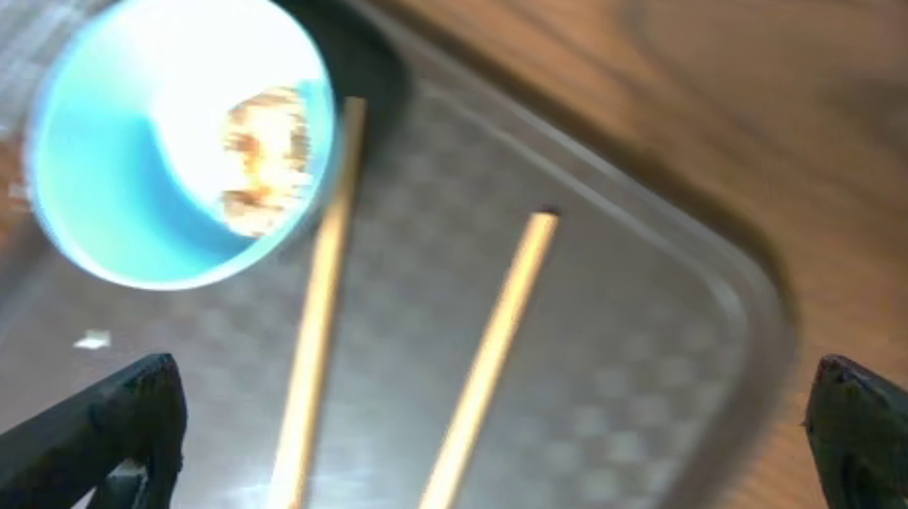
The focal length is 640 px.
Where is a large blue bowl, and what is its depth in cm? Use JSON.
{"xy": [193, 44], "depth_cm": 26.9}
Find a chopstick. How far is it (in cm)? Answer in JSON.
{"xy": [535, 242], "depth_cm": 26.6}
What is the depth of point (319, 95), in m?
0.246
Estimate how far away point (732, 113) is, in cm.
27.1
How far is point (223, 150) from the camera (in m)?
0.278
